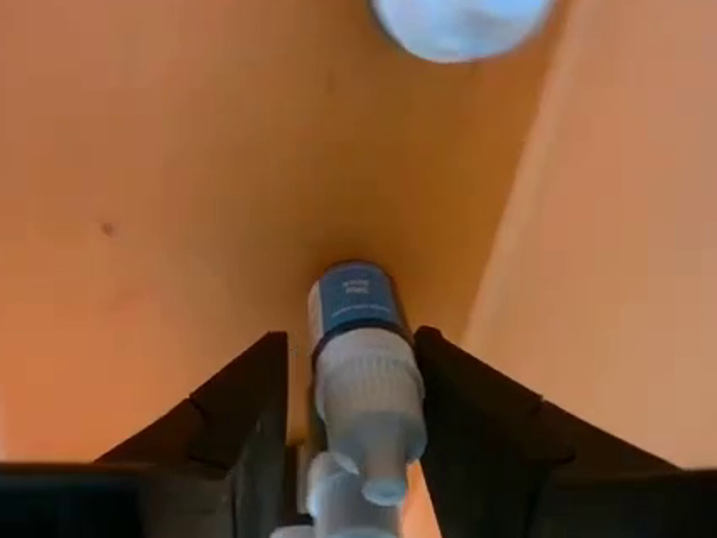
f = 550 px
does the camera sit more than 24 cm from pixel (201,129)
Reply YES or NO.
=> NO.
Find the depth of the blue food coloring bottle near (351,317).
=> 9.4 cm.
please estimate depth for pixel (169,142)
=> Pixel (169,142) sits about 9.7 cm away.
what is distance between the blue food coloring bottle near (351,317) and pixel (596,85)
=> Estimated: 5.9 cm.
